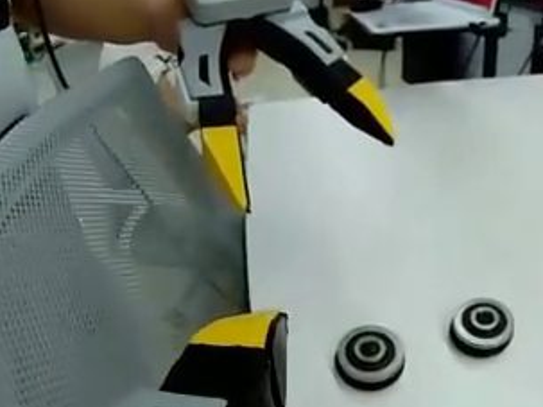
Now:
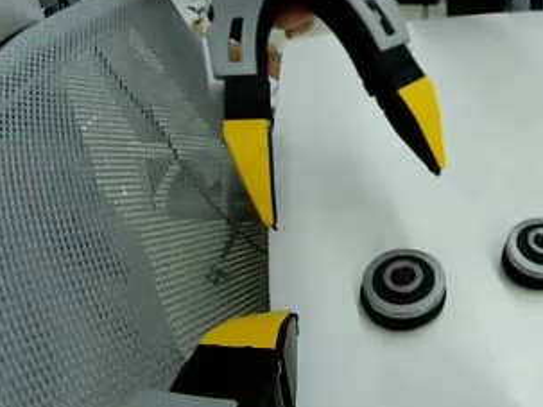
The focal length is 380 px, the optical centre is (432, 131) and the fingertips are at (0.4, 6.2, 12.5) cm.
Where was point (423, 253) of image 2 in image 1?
[385, 329]
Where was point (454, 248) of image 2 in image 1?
[410, 321]
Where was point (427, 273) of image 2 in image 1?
[389, 346]
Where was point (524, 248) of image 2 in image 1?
[467, 324]
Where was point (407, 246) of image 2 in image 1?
[372, 322]
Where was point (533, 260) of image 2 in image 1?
[475, 335]
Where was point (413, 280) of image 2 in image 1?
[378, 352]
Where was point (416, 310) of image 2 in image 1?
[381, 375]
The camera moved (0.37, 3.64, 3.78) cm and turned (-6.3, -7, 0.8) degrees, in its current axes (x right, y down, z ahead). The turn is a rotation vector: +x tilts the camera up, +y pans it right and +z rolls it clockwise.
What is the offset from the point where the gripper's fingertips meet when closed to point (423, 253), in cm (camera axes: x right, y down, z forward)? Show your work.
Same point in image 1: (385, 329)
Lens distortion: too large to triangulate
Estimated depth ≈ 19.1 cm
Right of the camera ≈ -0.5 cm
Down from the camera ≈ 6.4 cm
From the fingertips = (right, down, depth) - fingertips = (-0.5, 6.4, 19.1) - (0.4, 6.2, 12.5) = (-0.9, 0.2, 6.6) cm
Between the fingers? no
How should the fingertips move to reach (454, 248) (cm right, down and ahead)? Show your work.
Same point in image 1: (410, 321)
Lens distortion: too large to triangulate
Estimated depth ≈ 21.6 cm
Right of the camera ≈ 1.3 cm
Down from the camera ≈ 6.9 cm
From the fingertips = (right, down, depth) - fingertips = (1.3, 6.9, 21.6) - (0.4, 6.2, 12.5) = (0.9, 0.7, 9.1) cm
Between the fingers? no
